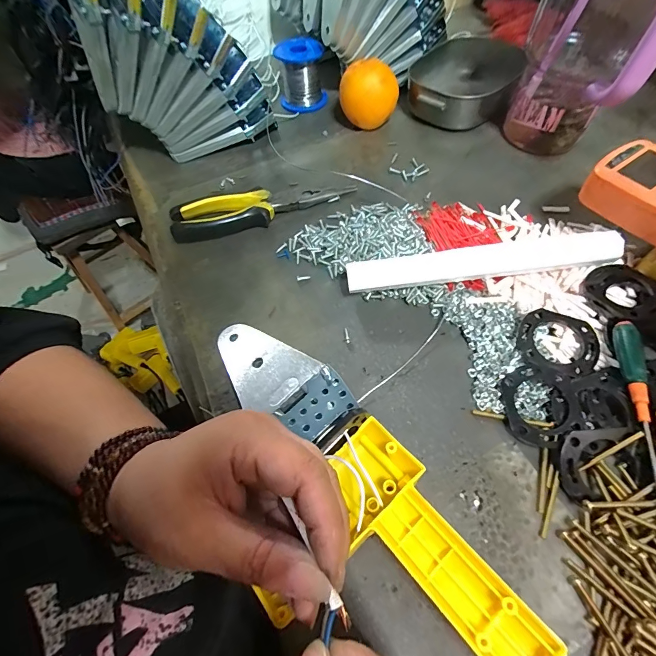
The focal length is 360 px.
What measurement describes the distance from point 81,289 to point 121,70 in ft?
3.846

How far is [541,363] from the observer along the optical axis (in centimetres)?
26.9

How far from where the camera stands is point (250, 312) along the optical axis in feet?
1.080

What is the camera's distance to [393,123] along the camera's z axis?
465mm

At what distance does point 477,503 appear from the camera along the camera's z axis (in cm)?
23.3

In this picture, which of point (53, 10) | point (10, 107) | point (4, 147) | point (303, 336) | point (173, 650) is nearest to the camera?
point (173, 650)

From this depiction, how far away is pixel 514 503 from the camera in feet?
0.766

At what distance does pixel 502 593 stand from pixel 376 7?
0.563 m

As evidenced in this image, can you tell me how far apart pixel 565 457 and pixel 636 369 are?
0.086 metres

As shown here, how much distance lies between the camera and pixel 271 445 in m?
0.163

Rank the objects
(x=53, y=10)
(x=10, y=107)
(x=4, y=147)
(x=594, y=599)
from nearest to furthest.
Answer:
(x=594, y=599) → (x=53, y=10) → (x=10, y=107) → (x=4, y=147)

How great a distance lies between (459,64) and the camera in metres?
0.493

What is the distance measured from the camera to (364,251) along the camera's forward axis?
0.344 metres

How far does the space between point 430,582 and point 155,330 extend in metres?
1.085

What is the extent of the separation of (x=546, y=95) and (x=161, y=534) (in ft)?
1.746

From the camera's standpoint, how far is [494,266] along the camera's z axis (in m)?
0.298

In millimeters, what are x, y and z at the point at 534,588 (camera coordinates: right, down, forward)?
(121, 152, 212)

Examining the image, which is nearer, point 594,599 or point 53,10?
point 594,599

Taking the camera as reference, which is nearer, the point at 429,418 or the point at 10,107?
the point at 429,418

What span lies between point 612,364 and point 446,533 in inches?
7.26

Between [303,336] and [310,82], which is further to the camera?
[310,82]

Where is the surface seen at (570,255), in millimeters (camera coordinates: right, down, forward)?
(202, -61, 293)

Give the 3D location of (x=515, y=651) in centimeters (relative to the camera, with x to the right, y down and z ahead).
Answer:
(9.3, 16.0, 18.1)
